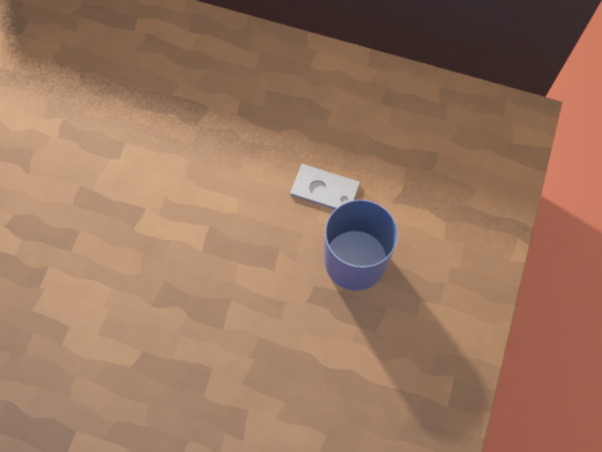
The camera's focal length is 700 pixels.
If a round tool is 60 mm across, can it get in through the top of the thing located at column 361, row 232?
Yep
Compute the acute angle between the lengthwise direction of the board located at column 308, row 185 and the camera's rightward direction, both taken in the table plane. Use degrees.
19
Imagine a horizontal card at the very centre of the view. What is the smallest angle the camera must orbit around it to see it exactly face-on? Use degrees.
22
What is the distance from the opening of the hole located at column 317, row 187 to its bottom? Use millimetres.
7
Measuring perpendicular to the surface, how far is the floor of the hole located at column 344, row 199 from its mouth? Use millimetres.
5
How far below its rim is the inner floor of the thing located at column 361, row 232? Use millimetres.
126
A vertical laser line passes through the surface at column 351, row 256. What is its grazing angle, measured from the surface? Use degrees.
90
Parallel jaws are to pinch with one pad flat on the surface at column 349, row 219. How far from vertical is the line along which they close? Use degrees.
89
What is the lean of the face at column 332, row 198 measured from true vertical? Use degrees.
90
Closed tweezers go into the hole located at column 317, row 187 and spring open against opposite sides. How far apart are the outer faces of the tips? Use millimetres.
32
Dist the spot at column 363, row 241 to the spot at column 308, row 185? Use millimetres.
145
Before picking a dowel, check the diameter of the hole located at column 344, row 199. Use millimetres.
15
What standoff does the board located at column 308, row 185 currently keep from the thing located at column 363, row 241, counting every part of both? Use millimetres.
35
